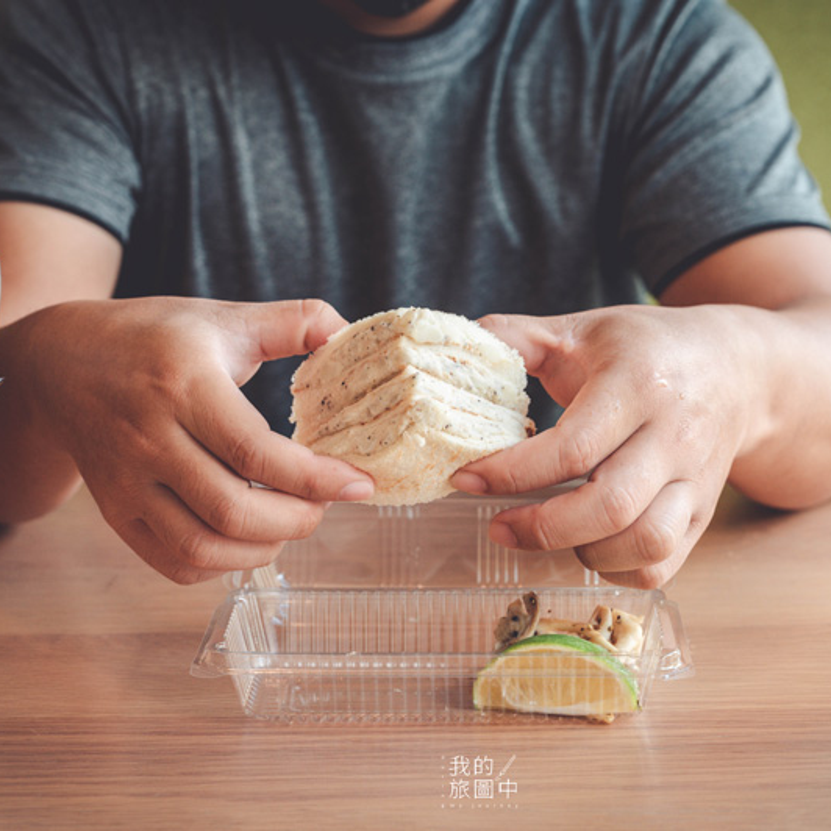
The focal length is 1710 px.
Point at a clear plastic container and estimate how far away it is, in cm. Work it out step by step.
Pixel: (408, 617)
Opposite edges: (206, 631), (666, 599)
Span in the image = sqrt((666 - 206)**2 + (631 - 599)**2) = 461 px
Real span ~ 18.5 cm
Distance from the camera = focal length * real span / span in the image = 1710 * 18.5 / 461 = 68.6 cm
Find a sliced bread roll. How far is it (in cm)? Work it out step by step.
Pixel: (410, 399)
Opposite edges: (294, 408), (525, 392)
Span in the image = sqrt((525 - 294)**2 + (408 - 392)**2) = 232 px
Real span ~ 8.7 cm
Distance from the camera = focal length * real span / span in the image = 1710 * 8.7 / 232 = 64.1 cm
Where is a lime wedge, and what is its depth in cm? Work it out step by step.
Pixel: (556, 680)
Opposite edges: (480, 675), (636, 686)
Span in the image = sqrt((636 - 480)**2 + (686 - 675)**2) = 156 px
Real span ~ 5.8 cm
Distance from the camera = focal length * real span / span in the image = 1710 * 5.8 / 156 = 63.6 cm
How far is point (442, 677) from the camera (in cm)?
63.7
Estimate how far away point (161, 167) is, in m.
1.026
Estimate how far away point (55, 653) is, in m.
0.688
